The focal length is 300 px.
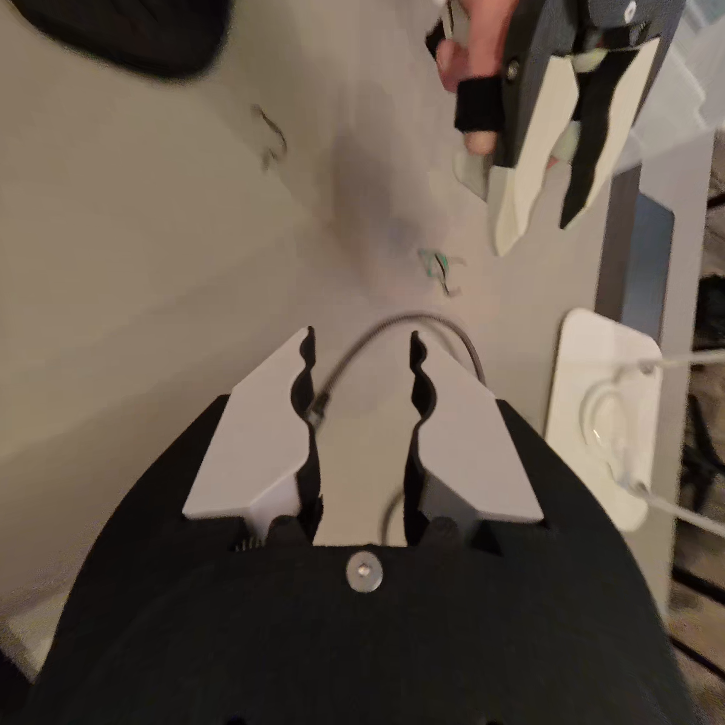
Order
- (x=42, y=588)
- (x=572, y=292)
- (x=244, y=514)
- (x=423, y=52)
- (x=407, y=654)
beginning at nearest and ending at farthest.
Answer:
1. (x=407, y=654)
2. (x=244, y=514)
3. (x=42, y=588)
4. (x=423, y=52)
5. (x=572, y=292)

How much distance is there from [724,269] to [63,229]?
2.843 metres

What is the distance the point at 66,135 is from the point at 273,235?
0.139m

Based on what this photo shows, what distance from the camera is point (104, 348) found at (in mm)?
204

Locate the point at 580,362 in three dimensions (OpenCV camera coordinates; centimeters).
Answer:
(23.7, 0.0, 33.2)

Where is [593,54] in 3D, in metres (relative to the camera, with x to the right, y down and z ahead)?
(0.117, -0.157, 0.155)

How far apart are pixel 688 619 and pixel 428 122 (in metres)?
2.649

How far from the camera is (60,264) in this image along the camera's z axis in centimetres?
19.7

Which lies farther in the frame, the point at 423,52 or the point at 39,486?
the point at 423,52

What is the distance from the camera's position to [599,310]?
34.8 centimetres

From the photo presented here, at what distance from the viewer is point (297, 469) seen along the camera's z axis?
70 mm

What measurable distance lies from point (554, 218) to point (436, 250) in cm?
15.6

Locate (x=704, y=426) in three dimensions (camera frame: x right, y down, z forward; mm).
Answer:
(1628, 305, 1450)

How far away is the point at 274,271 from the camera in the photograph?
9.41 inches

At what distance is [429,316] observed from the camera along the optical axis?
275mm

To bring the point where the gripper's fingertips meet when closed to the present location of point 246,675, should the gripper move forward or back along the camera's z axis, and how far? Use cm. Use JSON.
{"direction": "back", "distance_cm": 11.3}

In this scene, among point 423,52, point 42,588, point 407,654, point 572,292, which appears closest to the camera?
point 407,654

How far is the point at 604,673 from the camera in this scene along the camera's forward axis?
1.57 inches

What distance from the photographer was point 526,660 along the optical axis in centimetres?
4.1

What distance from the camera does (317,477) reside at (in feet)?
0.252

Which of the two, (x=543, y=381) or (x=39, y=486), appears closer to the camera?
(x=39, y=486)

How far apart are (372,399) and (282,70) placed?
10.86 inches

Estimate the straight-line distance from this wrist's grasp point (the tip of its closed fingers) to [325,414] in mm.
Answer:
115

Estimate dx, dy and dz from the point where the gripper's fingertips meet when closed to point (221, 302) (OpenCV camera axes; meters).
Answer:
(-0.106, -0.030, 0.074)

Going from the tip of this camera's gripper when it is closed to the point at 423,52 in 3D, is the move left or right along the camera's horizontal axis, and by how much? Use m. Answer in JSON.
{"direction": "right", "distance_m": 0.056}

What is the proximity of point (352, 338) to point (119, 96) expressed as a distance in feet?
0.762
